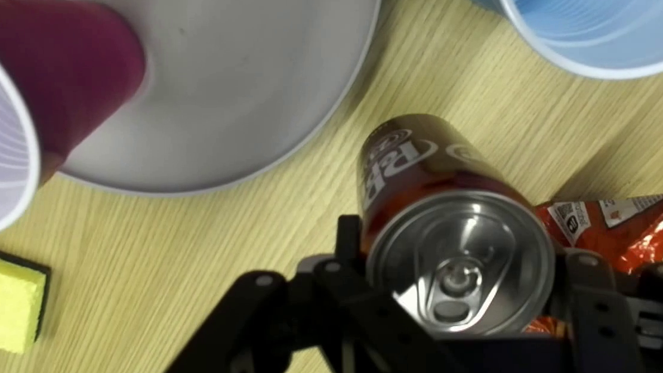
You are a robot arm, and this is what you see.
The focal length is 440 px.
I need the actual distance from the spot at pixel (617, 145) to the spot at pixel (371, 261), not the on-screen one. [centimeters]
22.6 cm.
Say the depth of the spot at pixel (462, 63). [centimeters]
25.4 cm.
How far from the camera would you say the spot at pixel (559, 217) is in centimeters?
27.0 cm.
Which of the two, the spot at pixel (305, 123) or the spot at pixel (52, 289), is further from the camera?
The spot at pixel (52, 289).
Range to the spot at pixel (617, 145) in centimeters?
26.9 cm.
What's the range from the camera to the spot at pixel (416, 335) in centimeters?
8.8 cm.
